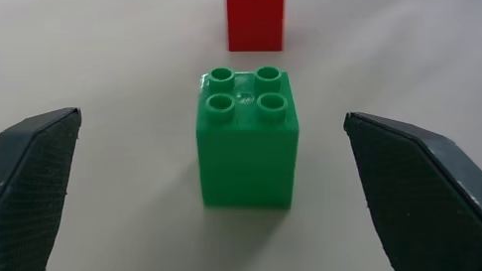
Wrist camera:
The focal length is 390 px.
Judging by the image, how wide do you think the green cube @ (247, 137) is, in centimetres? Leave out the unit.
3.2
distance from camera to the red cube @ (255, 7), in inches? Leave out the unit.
8.6
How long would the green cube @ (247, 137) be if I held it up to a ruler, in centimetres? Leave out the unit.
5.0
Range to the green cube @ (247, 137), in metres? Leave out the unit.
0.124
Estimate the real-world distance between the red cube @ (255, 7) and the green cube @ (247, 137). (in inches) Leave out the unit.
4.5
